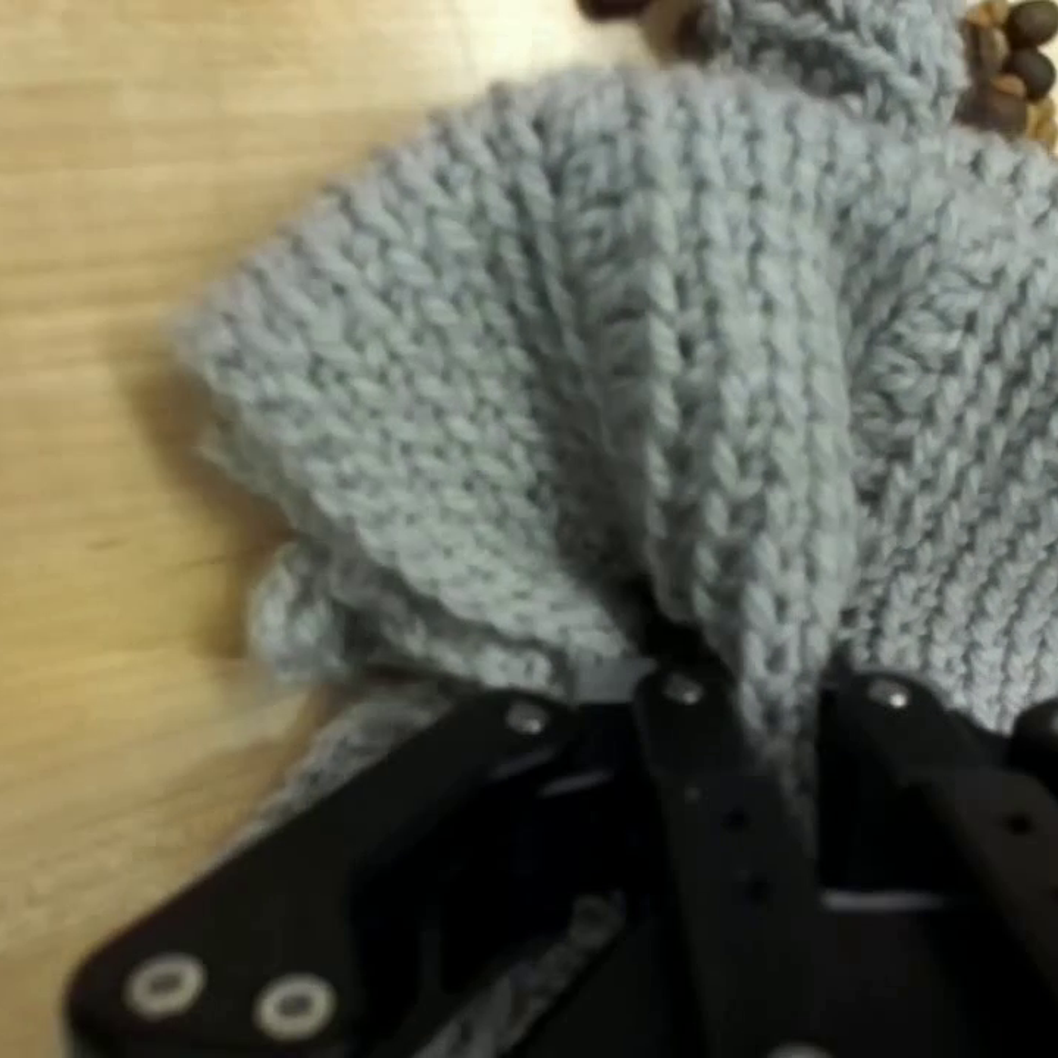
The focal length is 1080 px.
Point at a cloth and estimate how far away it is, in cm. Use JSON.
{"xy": [501, 351], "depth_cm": 13.2}
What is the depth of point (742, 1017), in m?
0.071
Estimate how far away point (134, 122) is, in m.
0.129
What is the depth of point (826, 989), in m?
0.074
